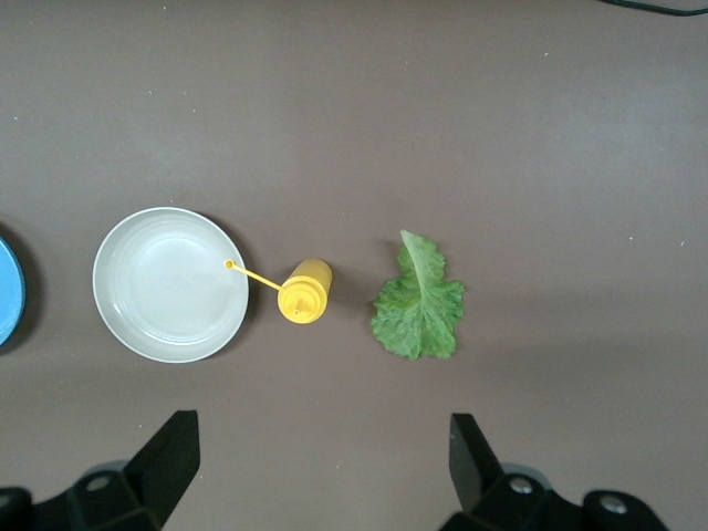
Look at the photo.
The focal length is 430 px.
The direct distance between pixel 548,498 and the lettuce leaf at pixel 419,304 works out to 43.0 centimeters.
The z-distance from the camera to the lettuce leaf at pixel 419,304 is 53.0 centimeters.
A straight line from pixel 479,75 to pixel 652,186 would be 25.4 centimeters long.
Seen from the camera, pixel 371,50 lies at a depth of 51.2 centimeters.
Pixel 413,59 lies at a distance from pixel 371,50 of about 5.2 centimeters.
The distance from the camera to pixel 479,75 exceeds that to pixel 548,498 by 41.2 centimeters.
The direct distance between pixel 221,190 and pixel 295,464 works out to 38.1 centimeters.
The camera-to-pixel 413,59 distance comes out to 51.2 centimeters.
